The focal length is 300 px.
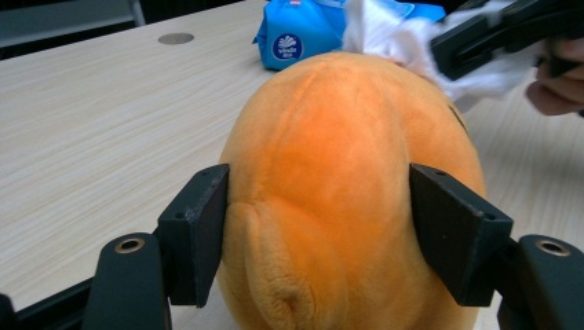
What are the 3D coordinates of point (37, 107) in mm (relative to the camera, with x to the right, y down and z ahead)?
(-239, -54, 279)

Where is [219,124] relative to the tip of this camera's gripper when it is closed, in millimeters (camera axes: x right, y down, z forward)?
(-74, -44, 153)

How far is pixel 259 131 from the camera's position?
0.294ft

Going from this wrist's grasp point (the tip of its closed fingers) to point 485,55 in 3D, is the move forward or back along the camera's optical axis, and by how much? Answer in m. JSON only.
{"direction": "forward", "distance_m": 0.027}

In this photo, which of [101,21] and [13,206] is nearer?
[13,206]

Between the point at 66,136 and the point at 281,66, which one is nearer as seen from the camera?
the point at 66,136

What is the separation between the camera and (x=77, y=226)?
182mm

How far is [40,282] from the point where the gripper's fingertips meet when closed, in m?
0.156

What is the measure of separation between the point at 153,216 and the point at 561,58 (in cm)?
24.5

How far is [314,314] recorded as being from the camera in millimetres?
74

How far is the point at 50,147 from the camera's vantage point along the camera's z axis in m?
0.236

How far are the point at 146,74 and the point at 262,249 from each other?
1.070 feet

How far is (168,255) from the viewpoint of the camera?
6.7cm

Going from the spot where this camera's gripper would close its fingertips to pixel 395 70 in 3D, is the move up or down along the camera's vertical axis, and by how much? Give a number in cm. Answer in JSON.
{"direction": "up", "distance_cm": 4.0}

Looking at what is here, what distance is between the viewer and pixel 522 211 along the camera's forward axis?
20.0cm

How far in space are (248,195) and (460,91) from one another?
0.411ft

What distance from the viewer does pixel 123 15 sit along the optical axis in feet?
5.724

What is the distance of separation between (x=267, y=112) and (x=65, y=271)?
0.502 ft

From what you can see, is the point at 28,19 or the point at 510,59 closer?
the point at 510,59

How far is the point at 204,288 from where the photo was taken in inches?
2.91

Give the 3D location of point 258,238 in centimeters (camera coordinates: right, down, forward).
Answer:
(-0.9, 1.9, 7.8)

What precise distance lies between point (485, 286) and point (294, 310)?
1.80 inches

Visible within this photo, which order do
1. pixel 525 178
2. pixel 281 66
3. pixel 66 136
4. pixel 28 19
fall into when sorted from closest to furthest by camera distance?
pixel 525 178
pixel 66 136
pixel 281 66
pixel 28 19

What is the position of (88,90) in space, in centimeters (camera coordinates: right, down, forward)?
(-21.0, -7.8, 30.7)

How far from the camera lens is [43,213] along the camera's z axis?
0.188 metres

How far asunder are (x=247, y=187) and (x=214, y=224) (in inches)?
0.55

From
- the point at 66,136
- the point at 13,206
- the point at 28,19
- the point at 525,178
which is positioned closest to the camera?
the point at 13,206
